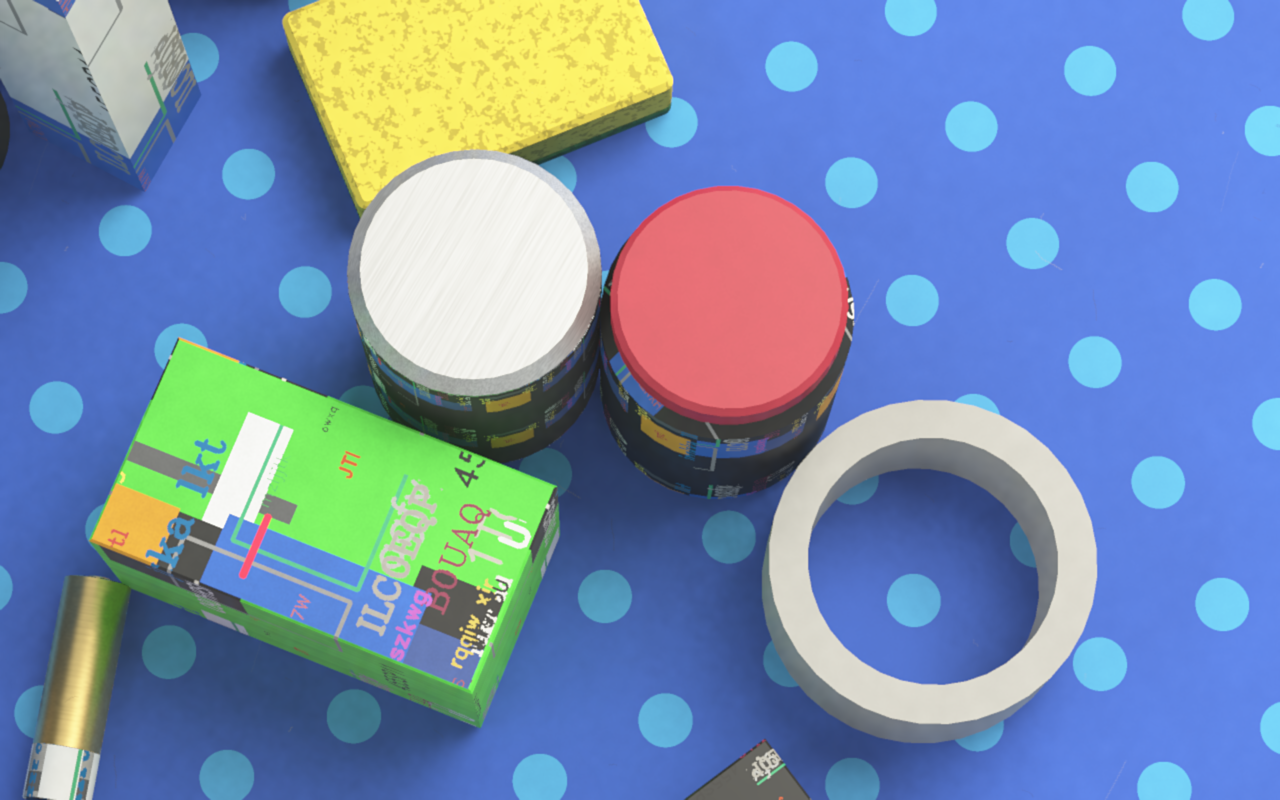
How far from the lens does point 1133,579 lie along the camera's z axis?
1128 mm

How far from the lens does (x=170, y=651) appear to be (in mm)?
1119

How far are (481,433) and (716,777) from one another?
12.6 cm

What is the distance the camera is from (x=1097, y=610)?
1.13m

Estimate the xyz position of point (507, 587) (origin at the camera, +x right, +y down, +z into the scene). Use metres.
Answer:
(-0.039, 0.055, 1.042)

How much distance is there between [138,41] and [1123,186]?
1.059 ft

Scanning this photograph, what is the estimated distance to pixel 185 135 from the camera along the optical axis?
3.791 feet

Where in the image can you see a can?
[479, 302]

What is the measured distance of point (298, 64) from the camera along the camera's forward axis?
113.8cm

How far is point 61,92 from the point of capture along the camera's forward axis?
3.518 feet

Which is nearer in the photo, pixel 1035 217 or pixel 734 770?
pixel 734 770

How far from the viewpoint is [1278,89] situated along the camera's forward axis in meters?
1.16

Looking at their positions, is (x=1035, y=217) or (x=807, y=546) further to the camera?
(x=1035, y=217)

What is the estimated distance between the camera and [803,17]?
1.17 m

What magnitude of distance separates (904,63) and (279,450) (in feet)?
0.84

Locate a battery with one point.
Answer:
(77,689)

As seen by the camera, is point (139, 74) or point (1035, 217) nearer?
point (139, 74)

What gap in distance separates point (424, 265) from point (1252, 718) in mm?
302

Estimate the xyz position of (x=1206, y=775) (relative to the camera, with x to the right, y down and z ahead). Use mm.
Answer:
(177, 117, 1115)
